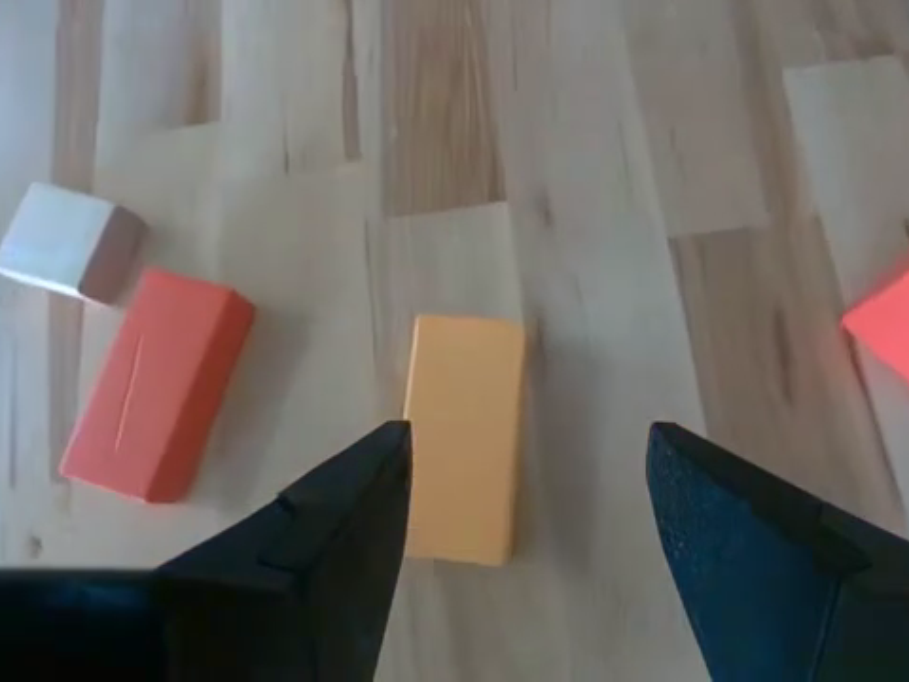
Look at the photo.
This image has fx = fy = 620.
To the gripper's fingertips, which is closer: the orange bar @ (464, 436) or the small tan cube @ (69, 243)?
the orange bar

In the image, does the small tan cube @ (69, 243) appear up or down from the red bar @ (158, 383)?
up

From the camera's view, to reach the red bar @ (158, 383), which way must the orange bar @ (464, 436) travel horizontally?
left

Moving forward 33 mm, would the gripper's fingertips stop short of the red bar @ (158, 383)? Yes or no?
yes

